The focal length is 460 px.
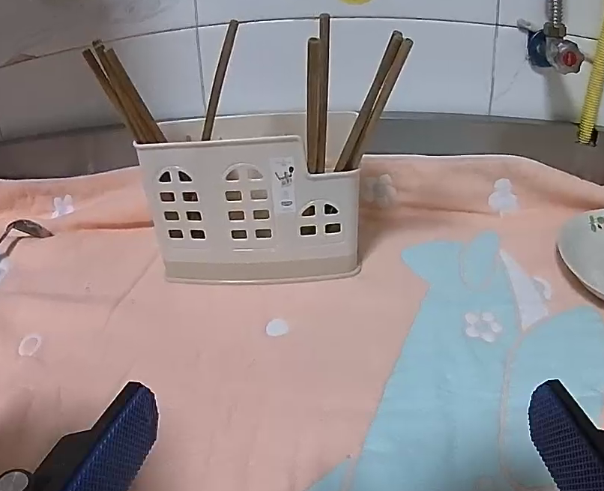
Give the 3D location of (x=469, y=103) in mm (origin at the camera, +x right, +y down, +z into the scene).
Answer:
(187, -162, 481)

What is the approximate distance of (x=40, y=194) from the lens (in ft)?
1.83

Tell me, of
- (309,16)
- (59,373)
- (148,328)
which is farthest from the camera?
(309,16)

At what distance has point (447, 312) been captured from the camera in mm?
381

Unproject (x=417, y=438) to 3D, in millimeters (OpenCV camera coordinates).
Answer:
(74, 127, 278)

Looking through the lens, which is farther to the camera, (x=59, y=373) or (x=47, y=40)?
(x=47, y=40)

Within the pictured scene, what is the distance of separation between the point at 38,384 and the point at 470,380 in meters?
0.35

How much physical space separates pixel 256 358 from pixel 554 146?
0.40 metres

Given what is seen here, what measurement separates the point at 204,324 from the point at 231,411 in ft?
0.33

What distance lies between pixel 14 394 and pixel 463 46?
551mm

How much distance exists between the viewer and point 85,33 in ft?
1.56

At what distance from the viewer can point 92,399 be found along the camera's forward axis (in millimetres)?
317

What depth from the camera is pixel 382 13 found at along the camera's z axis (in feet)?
1.44

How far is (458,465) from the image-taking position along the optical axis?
10.08 inches

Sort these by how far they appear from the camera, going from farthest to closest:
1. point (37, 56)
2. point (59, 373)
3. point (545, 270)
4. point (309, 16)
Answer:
point (37, 56) > point (309, 16) > point (545, 270) > point (59, 373)

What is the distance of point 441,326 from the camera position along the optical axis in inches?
14.48

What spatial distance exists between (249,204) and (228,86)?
0.19m

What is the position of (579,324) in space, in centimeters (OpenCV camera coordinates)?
(24.2, 6.9, 34.8)

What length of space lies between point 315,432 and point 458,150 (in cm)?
34.7

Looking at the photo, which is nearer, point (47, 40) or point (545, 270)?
point (545, 270)

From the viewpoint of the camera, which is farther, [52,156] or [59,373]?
[52,156]

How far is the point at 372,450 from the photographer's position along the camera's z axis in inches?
10.75

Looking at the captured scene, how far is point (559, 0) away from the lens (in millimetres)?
370
